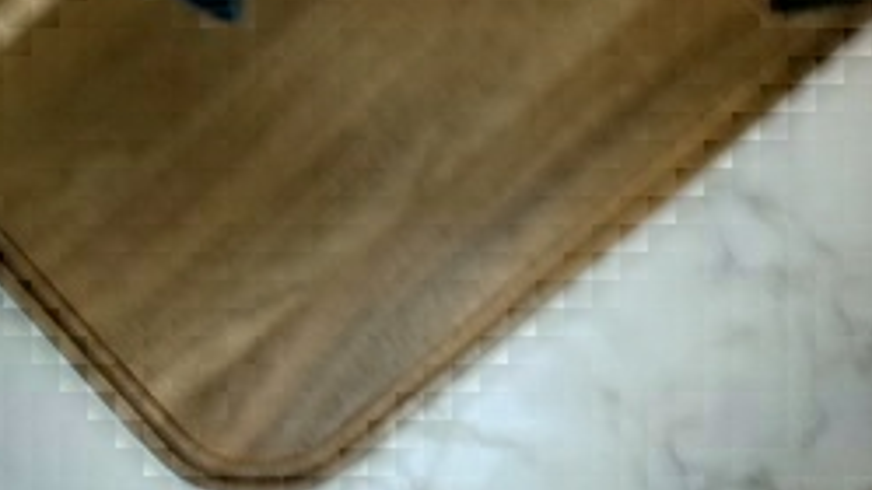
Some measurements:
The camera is 44 cm above the counter.
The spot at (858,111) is 0 cm above the counter.
